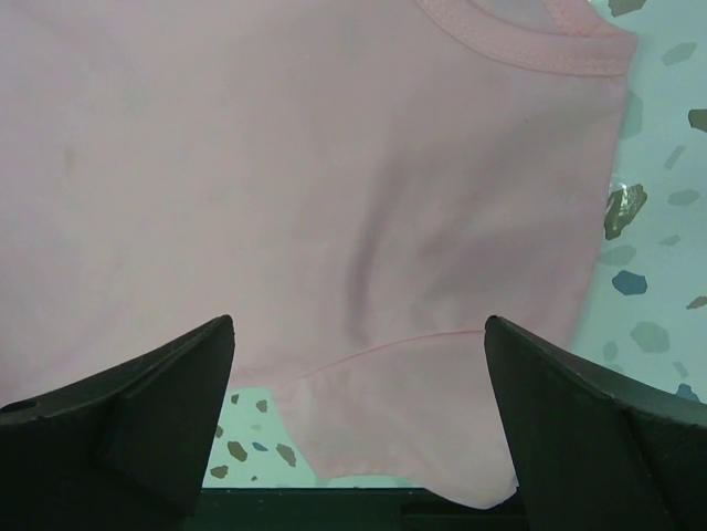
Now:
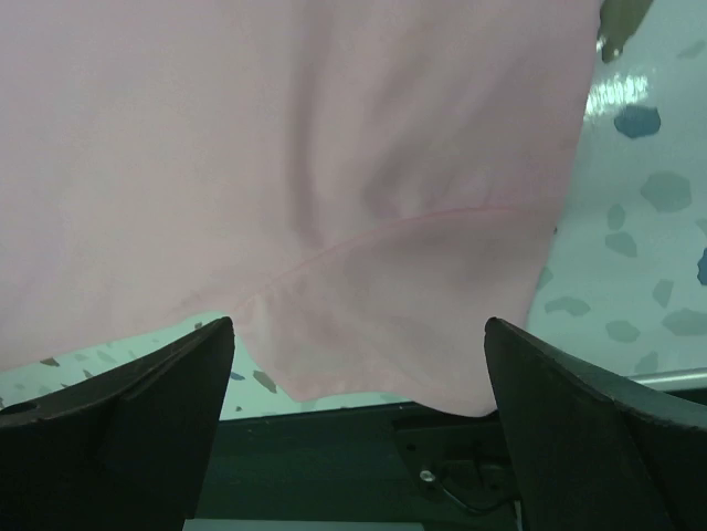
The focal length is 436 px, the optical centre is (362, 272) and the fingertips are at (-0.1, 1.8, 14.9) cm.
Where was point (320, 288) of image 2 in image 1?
[361, 379]
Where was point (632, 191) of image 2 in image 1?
[624, 334]
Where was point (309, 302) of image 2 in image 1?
[349, 390]
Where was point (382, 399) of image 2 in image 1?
[394, 482]
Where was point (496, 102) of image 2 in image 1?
[525, 256]
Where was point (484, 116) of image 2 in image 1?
[514, 265]
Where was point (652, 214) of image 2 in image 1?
[638, 352]
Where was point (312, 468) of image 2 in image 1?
out of view
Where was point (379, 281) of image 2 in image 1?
[413, 380]
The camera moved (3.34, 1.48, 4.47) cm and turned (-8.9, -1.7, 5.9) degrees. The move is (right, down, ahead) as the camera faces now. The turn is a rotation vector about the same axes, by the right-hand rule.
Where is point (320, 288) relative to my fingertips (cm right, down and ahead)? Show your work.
Match in image 1: (361, 379)
Lens distortion: small
With the camera's turn undone = (361, 379) rotated by (8.9, 1.7, -5.9) degrees = (381, 308)
Parallax in x = 381 - 320 = 61 px
Pixels from centre = 381 - 362 = 19 px
Depth = (focal length * move right - pixels from centre * move ahead) / parallax = (436 * 3.34 - 19 * 4.47) / 61 = (1456.24 - 84.93) / 61 = 1371.31 / 61 = 22.5 cm
Right of the camera = (x - centre x) * depth / focal length = (320 - 362) * 22.5 / 436 = -2.2 cm
Down from the camera = (y - centre y) * depth / focal length = (288 - 272) * 22.5 / 436 = 0.8 cm
From the fingertips = (right, down, depth) - fingertips = (-2.2, 0.8, 22.5) - (-0.1, 1.8, 14.9) = (-2.1, -1.0, 7.6) cm
Would closing now pinch that exact spot? no
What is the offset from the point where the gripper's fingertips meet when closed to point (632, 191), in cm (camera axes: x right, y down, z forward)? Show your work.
Match in image 1: (624, 334)
Lens distortion: small
With the camera's turn undone = (624, 334) rotated by (8.9, 1.7, -5.9) degrees = (642, 238)
Parallax in y = 238 - 191 = 47 px
Pixels from centre = 238 - 272 = -34 px
Depth = (focal length * move down - pixels from centre * move ahead) / parallax = (436 * 1.48 - (-34) * 4.47) / 47 = (645.28 - (-151.98)) / 47 = 797.26 / 47 = 17.0 cm
Right of the camera ~ 10.7 cm
Down from the camera ~ -3.2 cm
From the fingertips = (right, down, depth) - fingertips = (10.7, -3.2, 17.0) - (-0.1, 1.8, 14.9) = (10.8, -5.0, 2.1) cm
Would closing now pinch that exact spot? no
